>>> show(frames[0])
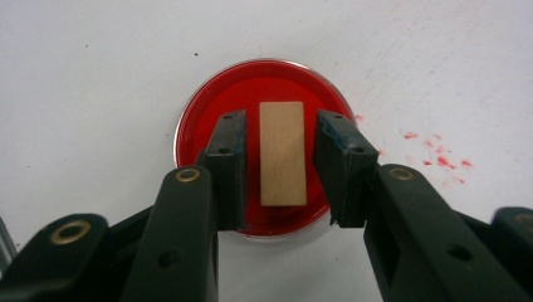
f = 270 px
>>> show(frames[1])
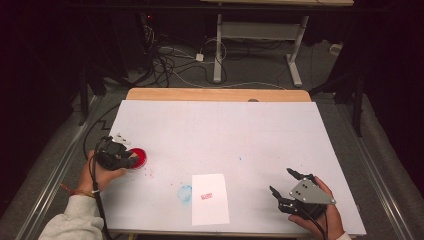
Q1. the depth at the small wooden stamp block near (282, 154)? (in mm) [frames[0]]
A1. 98 mm

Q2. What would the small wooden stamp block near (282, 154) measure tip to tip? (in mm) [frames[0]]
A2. 37 mm

